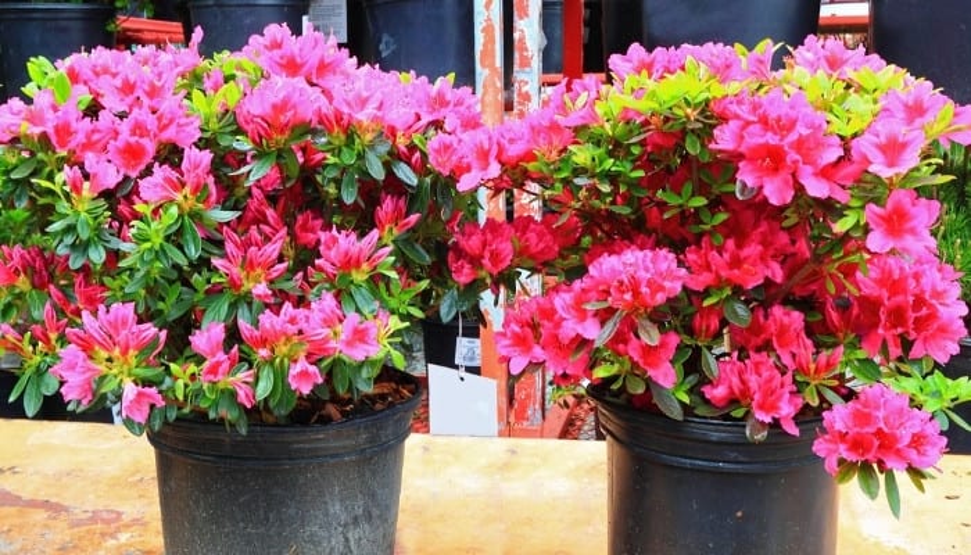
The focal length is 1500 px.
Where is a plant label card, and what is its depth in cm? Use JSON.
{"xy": [461, 403], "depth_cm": 141.1}
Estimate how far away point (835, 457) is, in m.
1.016
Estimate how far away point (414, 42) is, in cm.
189.2
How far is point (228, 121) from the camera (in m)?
1.105
